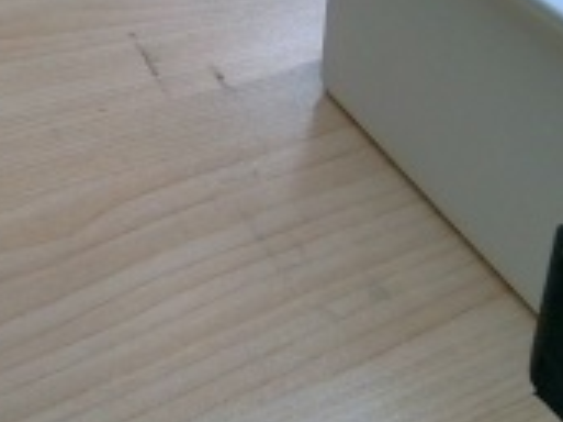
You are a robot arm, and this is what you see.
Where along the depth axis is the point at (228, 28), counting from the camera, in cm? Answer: 28.4cm
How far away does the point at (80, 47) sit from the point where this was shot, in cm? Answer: 26.6cm
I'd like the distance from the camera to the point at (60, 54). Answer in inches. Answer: 10.3in
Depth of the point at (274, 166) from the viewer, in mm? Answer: 236mm
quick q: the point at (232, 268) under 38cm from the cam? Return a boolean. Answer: true
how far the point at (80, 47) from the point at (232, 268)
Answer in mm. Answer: 117mm
